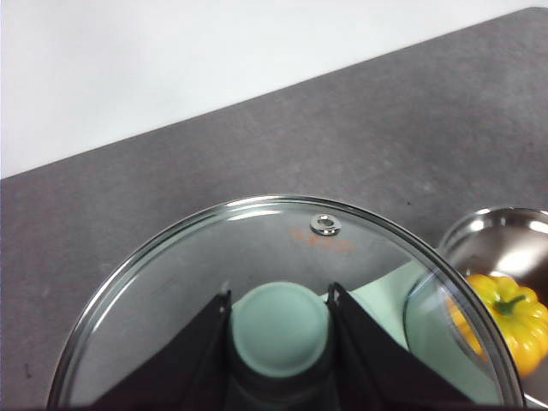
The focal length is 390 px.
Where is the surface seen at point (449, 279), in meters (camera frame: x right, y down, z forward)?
(0.067, 0.030, 0.156)

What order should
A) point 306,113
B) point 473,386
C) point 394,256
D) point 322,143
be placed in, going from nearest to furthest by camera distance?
point 473,386 → point 394,256 → point 322,143 → point 306,113

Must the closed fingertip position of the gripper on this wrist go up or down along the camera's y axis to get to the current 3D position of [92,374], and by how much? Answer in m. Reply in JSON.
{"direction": "down", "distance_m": 0.030}

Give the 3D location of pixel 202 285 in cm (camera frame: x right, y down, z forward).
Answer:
(-3.2, 3.2, 15.8)

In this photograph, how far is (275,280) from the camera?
0.16 m

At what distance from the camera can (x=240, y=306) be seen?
103mm

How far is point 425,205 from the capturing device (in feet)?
1.63

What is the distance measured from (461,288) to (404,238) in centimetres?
3.0

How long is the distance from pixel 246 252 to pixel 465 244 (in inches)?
8.42

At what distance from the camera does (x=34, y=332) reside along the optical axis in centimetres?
40.1

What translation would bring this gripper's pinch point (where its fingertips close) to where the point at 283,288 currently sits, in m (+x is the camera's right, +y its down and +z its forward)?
(0.000, -0.006, -0.013)

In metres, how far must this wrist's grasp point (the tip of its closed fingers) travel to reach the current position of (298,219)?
0.06

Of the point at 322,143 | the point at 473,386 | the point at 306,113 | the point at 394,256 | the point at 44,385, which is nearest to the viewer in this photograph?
the point at 473,386

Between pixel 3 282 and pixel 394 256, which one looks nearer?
pixel 394 256

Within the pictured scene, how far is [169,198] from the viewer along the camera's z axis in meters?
0.51

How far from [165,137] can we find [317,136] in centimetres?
22.5

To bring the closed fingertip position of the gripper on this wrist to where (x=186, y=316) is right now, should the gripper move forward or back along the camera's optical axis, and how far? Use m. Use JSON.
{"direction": "forward", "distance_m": 0.026}

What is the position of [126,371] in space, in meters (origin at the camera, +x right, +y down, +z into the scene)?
(-0.055, 0.059, 0.139)

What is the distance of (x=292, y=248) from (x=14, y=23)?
16.97 inches

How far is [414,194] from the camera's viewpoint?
0.51 meters

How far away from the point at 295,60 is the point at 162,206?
32.0cm

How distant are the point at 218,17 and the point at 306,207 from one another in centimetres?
42.8

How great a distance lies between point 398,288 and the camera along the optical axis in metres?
0.16

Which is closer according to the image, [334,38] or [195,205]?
[195,205]

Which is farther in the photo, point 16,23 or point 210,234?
point 16,23

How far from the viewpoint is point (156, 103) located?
55.9 centimetres

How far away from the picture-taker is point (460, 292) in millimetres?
153
